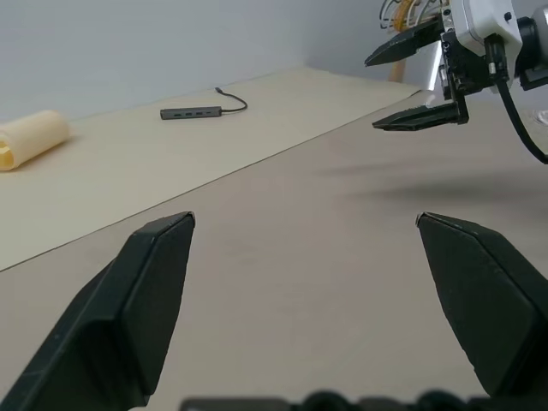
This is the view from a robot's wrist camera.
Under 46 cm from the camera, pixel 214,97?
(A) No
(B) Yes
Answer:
(A)
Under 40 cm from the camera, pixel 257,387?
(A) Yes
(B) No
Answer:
(A)
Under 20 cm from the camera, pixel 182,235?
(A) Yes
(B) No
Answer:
(A)
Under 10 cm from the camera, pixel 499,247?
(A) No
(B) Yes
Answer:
(B)
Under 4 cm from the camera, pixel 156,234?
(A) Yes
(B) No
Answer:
(B)
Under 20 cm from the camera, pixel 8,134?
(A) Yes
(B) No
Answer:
(B)
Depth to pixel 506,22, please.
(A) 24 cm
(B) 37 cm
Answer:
(A)
